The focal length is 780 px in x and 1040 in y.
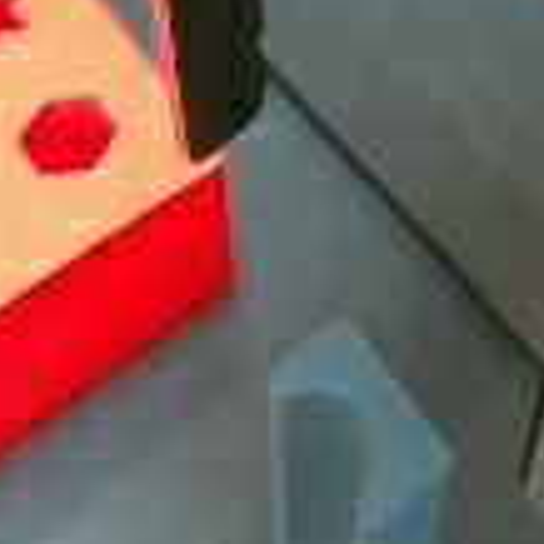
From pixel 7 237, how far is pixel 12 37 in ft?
0.282

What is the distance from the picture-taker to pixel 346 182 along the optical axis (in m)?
0.359

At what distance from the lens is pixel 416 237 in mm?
340

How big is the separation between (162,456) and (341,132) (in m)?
0.144

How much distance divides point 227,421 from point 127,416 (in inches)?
1.47

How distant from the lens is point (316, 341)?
180mm

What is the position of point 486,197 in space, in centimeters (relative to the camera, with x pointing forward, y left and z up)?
(31.3, -8.6, 2.2)

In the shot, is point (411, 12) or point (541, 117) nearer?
point (541, 117)

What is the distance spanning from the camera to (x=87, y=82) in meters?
0.316

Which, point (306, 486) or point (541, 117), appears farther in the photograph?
point (541, 117)

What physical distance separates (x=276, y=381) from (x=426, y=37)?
199mm

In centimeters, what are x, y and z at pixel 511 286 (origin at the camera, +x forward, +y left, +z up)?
(30.2, -9.4, -0.4)

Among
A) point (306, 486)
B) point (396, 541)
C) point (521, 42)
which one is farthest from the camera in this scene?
point (521, 42)

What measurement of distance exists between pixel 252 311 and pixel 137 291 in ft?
0.163

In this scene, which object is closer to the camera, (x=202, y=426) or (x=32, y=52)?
(x=202, y=426)

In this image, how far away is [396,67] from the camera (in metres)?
0.346

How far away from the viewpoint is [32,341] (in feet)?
0.894

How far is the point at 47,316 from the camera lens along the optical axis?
0.272 metres

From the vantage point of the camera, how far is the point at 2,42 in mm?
331

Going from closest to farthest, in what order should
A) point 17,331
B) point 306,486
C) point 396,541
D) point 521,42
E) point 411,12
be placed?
1. point 396,541
2. point 306,486
3. point 17,331
4. point 521,42
5. point 411,12

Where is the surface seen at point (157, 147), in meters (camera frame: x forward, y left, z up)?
(0.296, 0.041, 0.033)

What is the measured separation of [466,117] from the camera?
322 mm

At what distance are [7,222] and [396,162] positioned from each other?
0.160 metres
